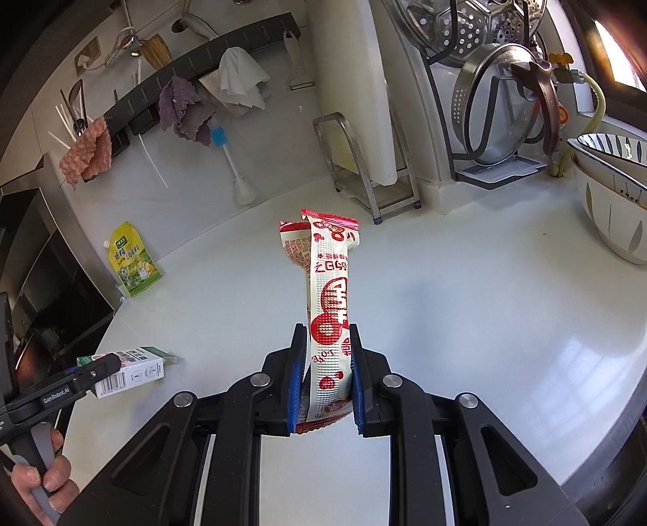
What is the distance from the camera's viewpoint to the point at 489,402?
123 millimetres

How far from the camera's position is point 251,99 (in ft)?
1.130

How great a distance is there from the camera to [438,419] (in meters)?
0.063

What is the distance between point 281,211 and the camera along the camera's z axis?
53.1 cm

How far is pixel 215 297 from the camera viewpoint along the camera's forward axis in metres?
0.352

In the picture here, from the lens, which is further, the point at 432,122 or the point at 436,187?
the point at 436,187

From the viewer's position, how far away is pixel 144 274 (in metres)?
0.510

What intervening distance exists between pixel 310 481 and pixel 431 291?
191mm

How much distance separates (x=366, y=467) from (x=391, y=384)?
0.323 ft

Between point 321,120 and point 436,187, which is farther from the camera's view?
point 321,120

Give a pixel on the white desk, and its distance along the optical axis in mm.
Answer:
[464,308], 191 mm

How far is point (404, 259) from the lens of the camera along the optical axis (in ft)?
0.894

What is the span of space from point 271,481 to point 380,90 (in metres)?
0.367

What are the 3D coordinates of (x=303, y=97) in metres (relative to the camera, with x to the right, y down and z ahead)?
(-0.042, -0.357, 0.404)

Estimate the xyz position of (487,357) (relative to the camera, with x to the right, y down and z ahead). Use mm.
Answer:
(121, 60, 149)

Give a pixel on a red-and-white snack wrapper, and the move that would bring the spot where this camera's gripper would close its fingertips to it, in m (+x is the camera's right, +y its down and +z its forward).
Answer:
(330, 291), offset (0.001, -0.030, -0.031)

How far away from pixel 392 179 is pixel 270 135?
0.312 m

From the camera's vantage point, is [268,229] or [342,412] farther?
[268,229]

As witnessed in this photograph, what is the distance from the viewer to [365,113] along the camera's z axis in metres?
0.239
